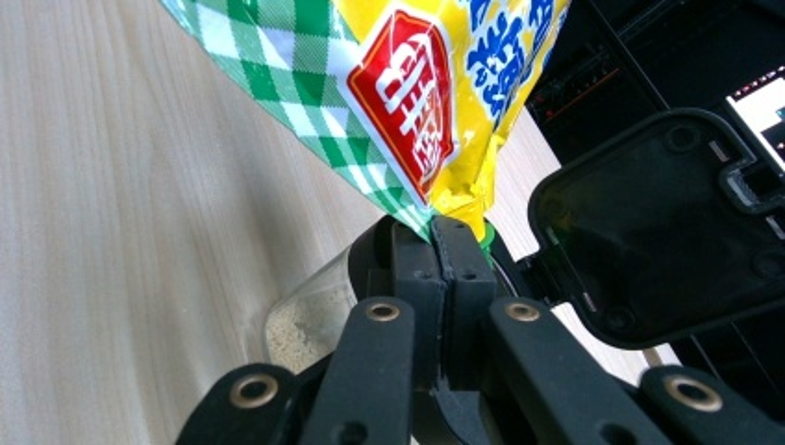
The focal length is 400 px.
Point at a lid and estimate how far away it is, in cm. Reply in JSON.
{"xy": [661, 234], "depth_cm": 14.4}
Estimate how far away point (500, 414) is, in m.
0.070
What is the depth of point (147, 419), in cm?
13.0
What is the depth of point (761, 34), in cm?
142.6
